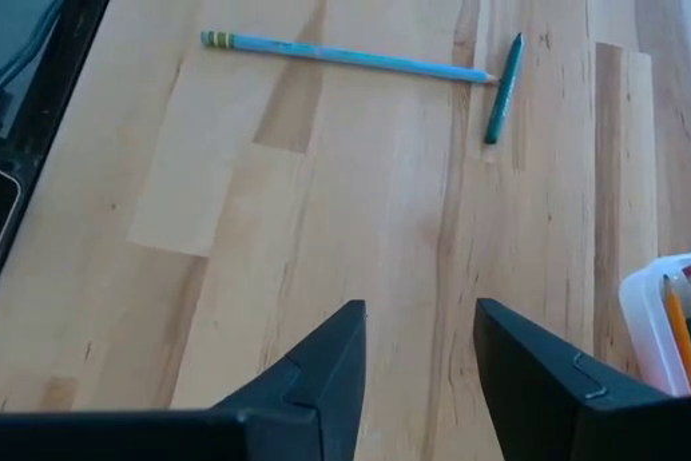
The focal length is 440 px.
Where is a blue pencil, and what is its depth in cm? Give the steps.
Pixel: (215, 39)
Edges: (200, 37), (496, 77)
Apparent span = sqrt((496 - 200)^2 + (77 - 37)^2) = 299 px
Physical span ≈ 18.4 cm
Distance = focal length * physical span / apparent span = 440 * 18.4 / 299 = 27.1 cm
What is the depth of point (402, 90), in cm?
27.1
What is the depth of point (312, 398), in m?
0.06
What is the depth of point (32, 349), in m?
0.20
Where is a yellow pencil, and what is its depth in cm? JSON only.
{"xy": [672, 301], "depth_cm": 25.5}
